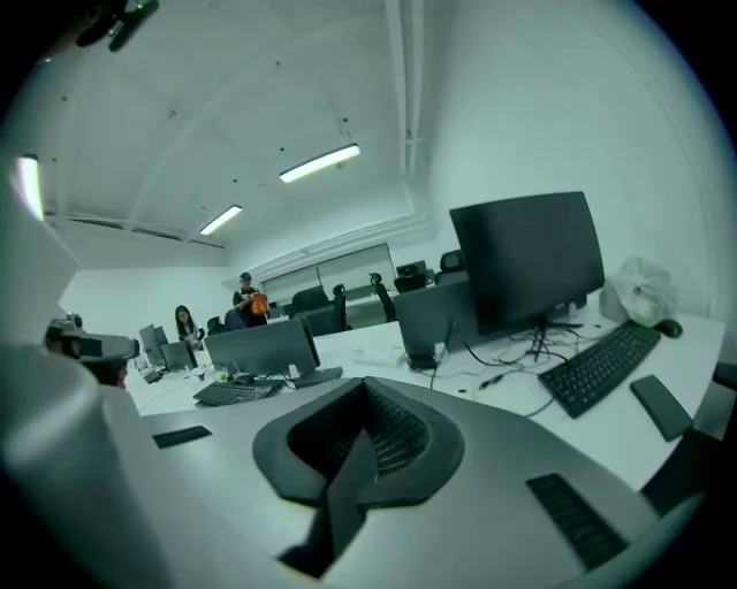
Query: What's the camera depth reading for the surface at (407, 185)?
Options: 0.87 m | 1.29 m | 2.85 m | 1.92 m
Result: 2.85 m
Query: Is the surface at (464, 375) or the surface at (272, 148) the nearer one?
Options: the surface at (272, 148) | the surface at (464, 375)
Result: the surface at (464, 375)
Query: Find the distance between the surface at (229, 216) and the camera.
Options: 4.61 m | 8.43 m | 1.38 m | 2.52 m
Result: 2.52 m
